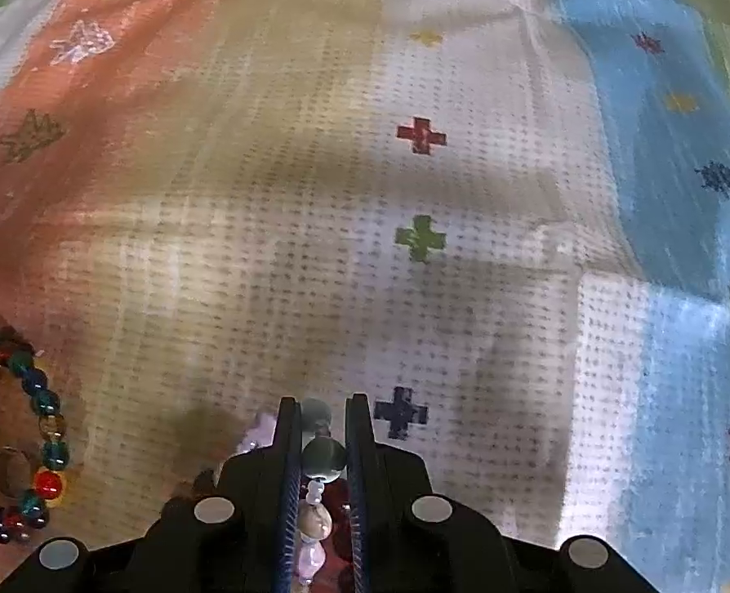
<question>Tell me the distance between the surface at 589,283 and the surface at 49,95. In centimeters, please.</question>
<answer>26.5 cm.</answer>
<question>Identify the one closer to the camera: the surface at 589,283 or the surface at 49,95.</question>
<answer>The surface at 589,283.</answer>
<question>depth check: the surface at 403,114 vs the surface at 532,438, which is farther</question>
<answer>The surface at 403,114.</answer>
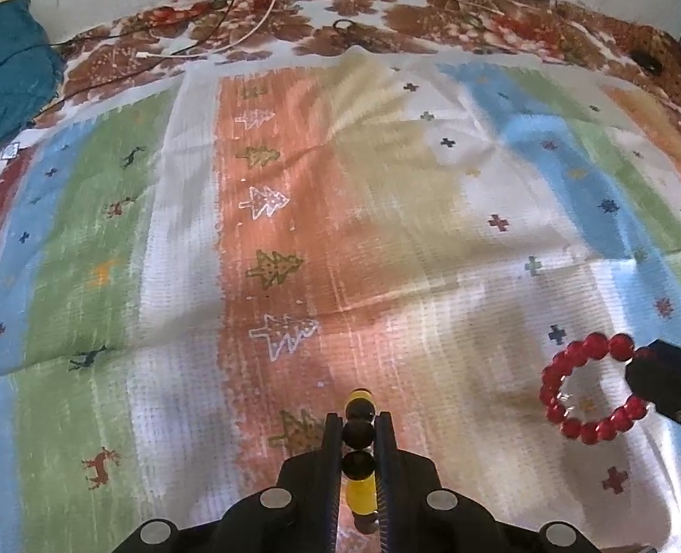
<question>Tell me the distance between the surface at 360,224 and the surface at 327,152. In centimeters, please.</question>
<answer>10.4 cm.</answer>
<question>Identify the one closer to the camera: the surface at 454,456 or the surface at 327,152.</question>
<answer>The surface at 454,456.</answer>
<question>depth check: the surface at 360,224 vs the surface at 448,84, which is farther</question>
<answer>The surface at 448,84.</answer>
